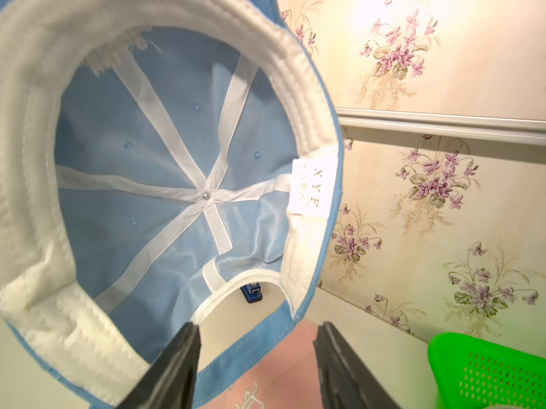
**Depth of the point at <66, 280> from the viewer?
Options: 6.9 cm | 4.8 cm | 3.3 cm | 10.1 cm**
10.1 cm

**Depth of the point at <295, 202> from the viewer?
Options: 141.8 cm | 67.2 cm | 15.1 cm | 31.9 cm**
15.1 cm

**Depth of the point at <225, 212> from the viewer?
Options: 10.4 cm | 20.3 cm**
20.3 cm

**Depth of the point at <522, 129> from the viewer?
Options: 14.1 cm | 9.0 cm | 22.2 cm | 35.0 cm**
35.0 cm

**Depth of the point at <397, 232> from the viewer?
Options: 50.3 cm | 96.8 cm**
50.3 cm

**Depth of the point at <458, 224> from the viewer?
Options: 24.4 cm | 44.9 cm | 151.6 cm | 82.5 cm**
44.9 cm

